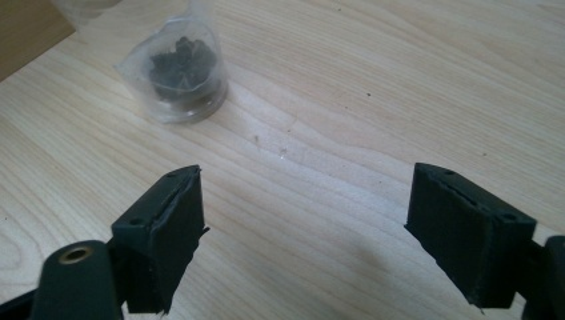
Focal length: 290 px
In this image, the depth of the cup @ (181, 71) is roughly 141 mm.
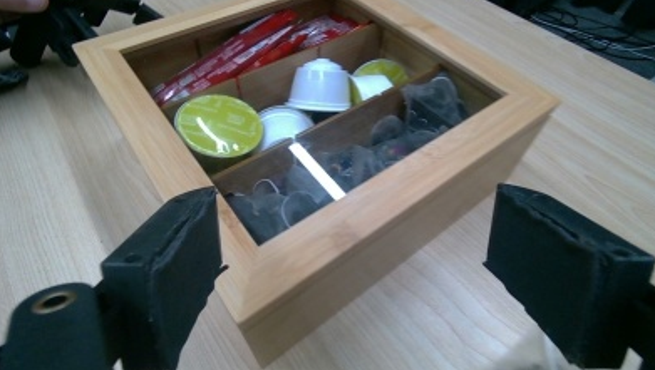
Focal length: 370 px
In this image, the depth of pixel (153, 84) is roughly 284 mm.
